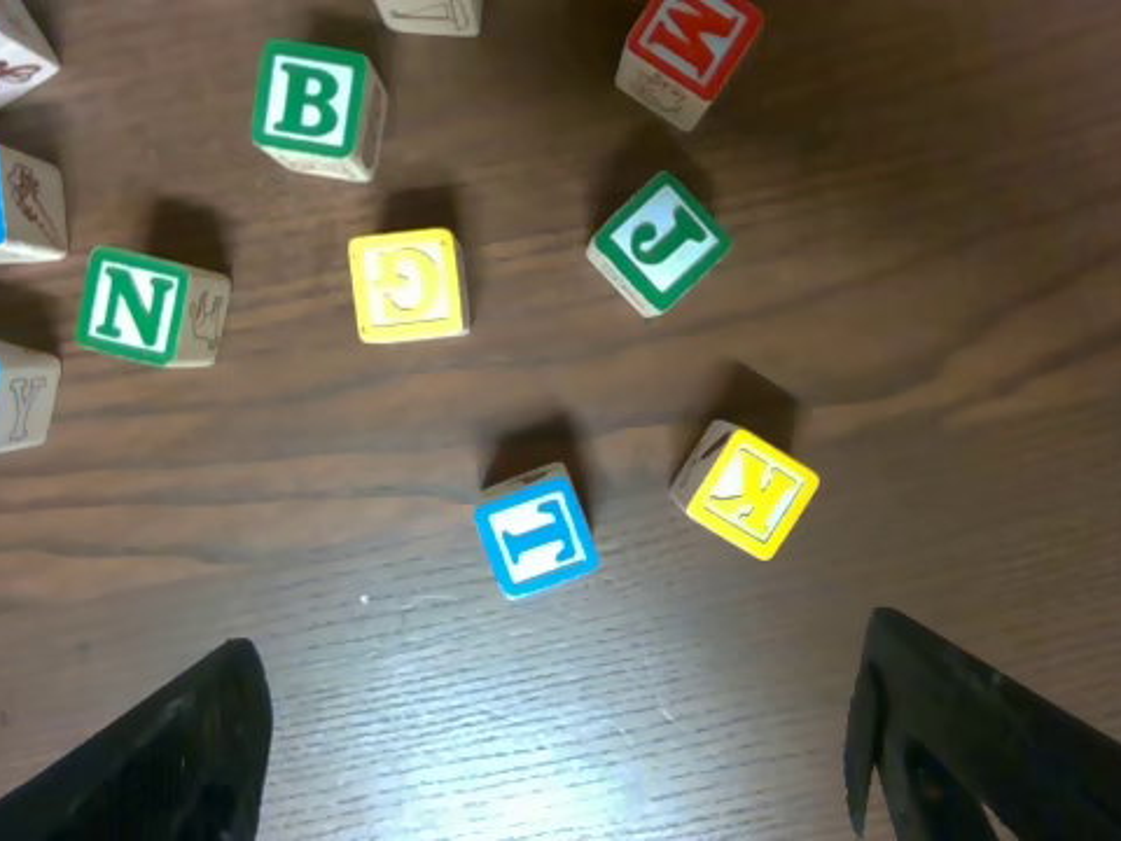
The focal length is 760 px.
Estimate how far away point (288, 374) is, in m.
0.250
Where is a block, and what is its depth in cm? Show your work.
Pixel: (321, 92)
Edge pixels: (257, 102), (384, 120)
Apparent size = √((384 - 257)² + (120 - 102)²) = 128 px
Real size ≈ 3.7 cm
Depth = focal length · real size / apparent size = 760 · 3.7 / 128 = 22.0 cm
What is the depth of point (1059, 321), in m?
0.250
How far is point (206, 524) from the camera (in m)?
0.253
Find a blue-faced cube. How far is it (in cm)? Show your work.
Pixel: (533, 522)
Edge pixels: (515, 480), (554, 585)
Apparent size = √((554 - 515)² + (585 - 480)²) = 112 px
Real size ≈ 3.3 cm
Depth = focal length · real size / apparent size = 760 · 3.3 / 112 = 22.4 cm
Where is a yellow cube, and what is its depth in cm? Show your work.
Pixel: (402, 265)
Edge pixels: (355, 292), (464, 280)
Apparent size = √((464 - 355)² + (292 - 280)²) = 110 px
Real size ≈ 3.1 cm
Depth = focal length · real size / apparent size = 760 · 3.1 / 110 = 21.4 cm
